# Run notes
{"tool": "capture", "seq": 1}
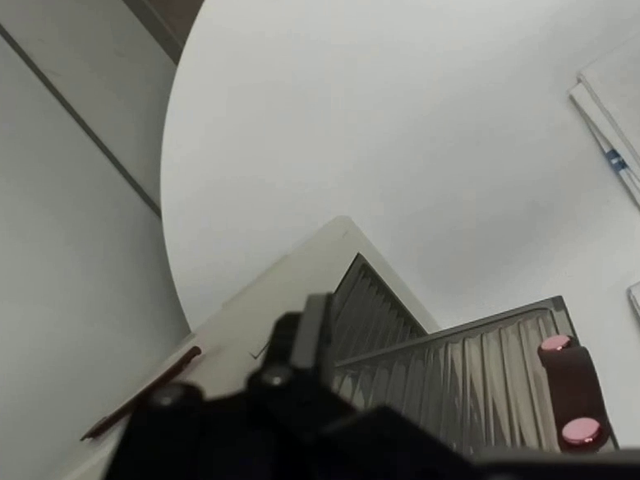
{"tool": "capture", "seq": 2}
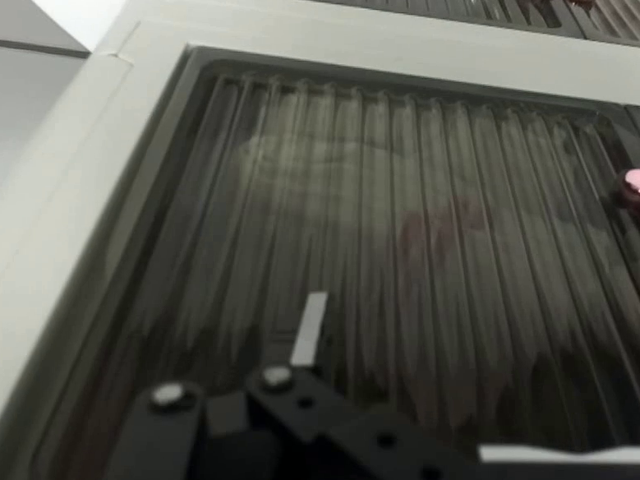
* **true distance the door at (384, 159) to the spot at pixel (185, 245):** 84 mm
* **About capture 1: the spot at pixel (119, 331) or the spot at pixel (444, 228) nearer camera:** The spot at pixel (444, 228)
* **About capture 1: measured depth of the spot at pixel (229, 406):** 116 mm
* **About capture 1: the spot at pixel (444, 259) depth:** 692 mm
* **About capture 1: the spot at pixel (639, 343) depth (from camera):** 651 mm
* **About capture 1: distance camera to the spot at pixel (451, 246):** 686 mm
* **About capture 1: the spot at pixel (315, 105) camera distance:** 688 mm
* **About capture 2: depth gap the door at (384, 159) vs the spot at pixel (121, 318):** 60 mm
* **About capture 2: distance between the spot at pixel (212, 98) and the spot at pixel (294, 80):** 38 mm
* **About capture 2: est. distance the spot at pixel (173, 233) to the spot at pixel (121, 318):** 35 mm
